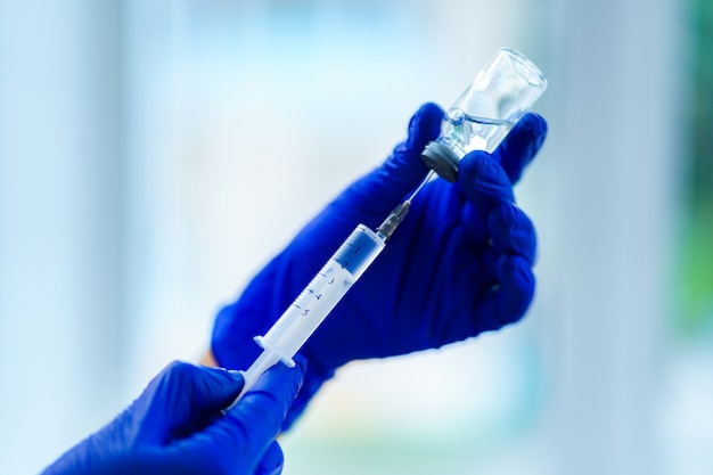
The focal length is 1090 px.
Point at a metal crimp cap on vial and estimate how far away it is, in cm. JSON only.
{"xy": [441, 161], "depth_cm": 44.8}
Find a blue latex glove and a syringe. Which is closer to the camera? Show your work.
Blue latex glove: pixel (415, 265), depth ≈ 48.7 cm
Syringe: pixel (322, 294), depth ≈ 44.3 cm
Depths: 44.3 < 48.7
Answer: syringe
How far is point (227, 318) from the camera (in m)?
0.497
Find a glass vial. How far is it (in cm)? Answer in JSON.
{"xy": [485, 111], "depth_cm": 46.7}
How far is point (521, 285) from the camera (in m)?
0.460
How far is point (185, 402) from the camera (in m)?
0.405
